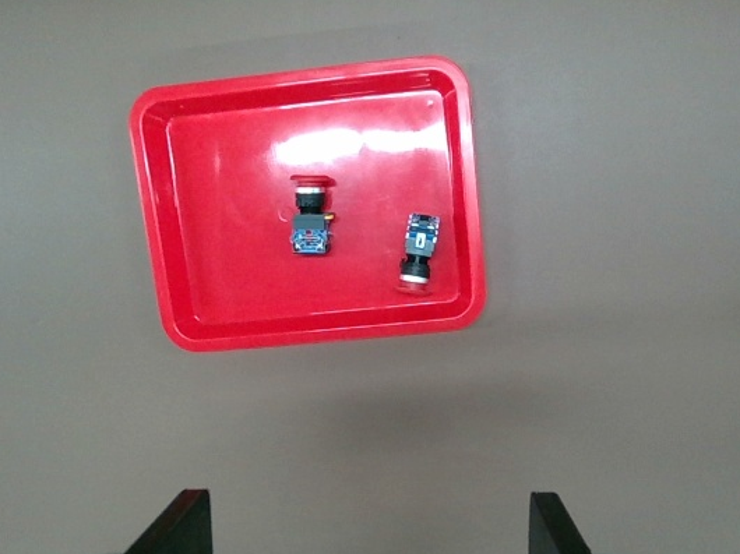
Along the gripper's forward direction, how far do the fingertips have left to the red tray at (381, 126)? Report lengths in meters. Roughly is fine. Around 0.40 m.
